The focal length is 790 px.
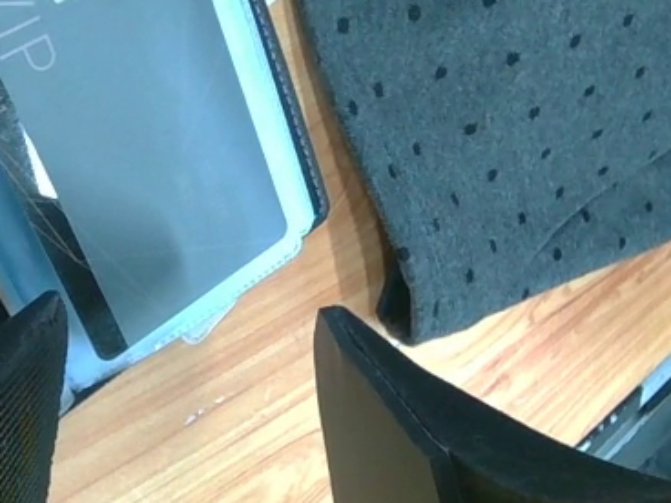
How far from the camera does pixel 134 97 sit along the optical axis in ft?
0.49

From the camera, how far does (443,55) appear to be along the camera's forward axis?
0.742 ft

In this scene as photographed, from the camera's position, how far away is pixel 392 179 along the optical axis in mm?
221

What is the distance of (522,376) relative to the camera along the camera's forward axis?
312 mm

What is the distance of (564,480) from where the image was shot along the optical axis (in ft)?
0.25

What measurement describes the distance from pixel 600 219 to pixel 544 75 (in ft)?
0.25

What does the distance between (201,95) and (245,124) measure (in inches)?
0.53

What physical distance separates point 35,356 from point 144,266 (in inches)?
1.87

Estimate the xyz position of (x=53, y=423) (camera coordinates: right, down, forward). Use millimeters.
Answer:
(-48, 29, 129)

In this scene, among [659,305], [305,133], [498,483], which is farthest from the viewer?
[659,305]

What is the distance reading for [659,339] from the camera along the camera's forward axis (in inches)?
15.59

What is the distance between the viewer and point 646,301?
0.38 metres

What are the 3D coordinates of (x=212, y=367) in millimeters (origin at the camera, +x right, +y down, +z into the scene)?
(-32, 29, 199)

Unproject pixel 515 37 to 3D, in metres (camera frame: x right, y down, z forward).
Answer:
(0.050, -0.062, 0.235)

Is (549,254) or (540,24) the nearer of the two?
(540,24)

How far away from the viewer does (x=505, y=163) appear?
0.856 feet

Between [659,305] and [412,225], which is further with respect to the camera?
[659,305]

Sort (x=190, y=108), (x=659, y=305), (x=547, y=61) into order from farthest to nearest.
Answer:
(x=659, y=305) → (x=547, y=61) → (x=190, y=108)

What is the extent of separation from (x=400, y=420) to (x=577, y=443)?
287 millimetres

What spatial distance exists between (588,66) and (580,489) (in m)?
0.21

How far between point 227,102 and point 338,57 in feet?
0.16

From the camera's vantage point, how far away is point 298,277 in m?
0.21
